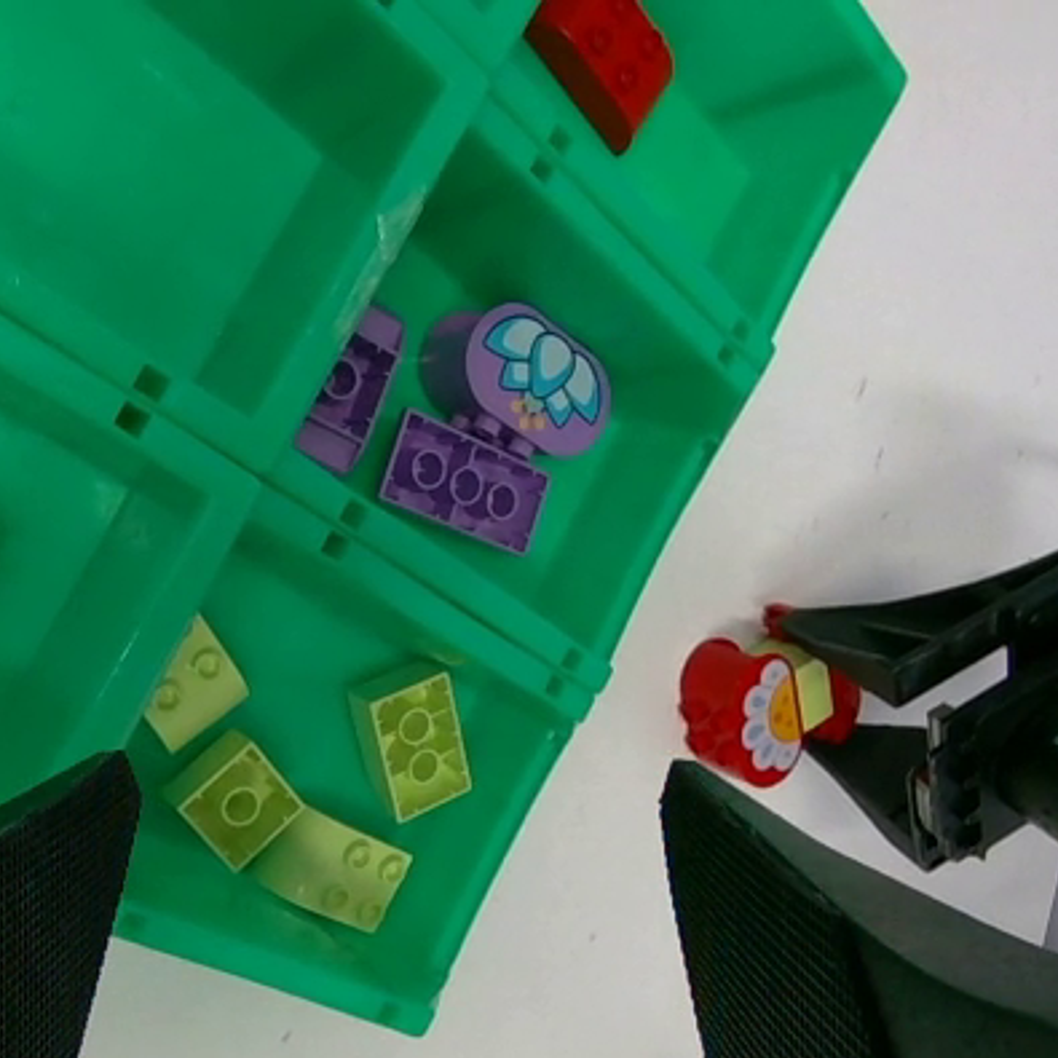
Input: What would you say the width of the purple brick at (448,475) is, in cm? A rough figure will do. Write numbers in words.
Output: Three centimetres
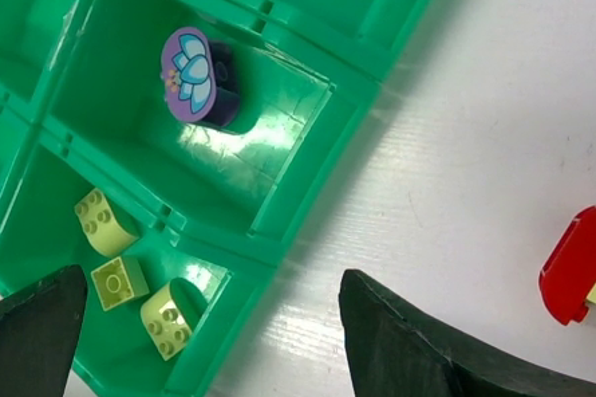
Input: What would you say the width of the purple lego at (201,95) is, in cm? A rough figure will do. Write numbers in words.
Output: Five centimetres
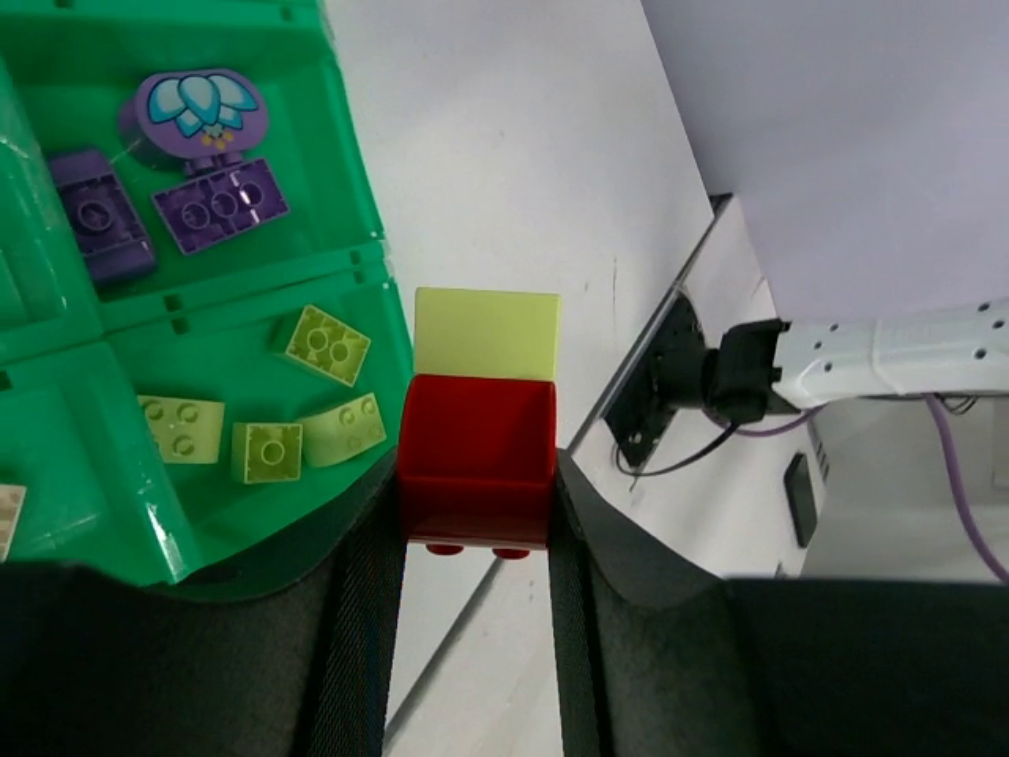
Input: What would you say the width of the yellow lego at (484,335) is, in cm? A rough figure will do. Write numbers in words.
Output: Two centimetres
